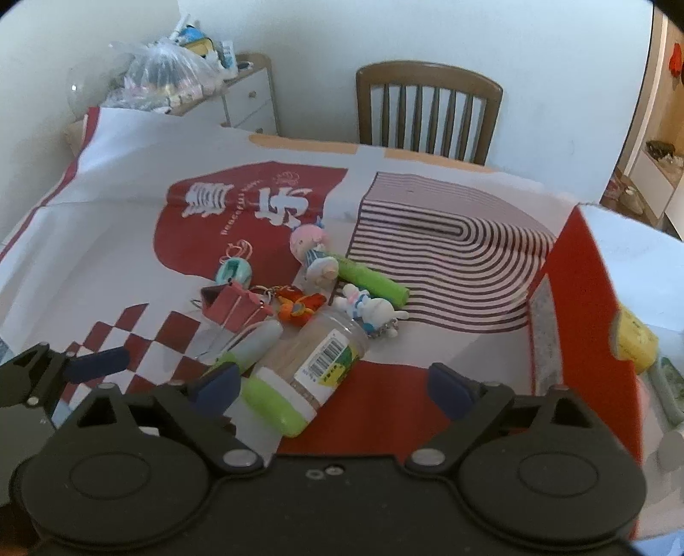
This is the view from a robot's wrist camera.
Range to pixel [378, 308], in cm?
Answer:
Estimated at 23.9 cm.
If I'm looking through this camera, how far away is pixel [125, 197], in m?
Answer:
The depth is 0.399 m.
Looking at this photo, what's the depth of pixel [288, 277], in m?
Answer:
It's 0.285 m away.
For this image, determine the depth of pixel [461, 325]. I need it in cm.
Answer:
About 24.1 cm.
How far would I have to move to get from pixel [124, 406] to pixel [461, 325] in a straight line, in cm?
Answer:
It's about 23.4 cm.
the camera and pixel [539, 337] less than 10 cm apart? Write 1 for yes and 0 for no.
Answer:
0
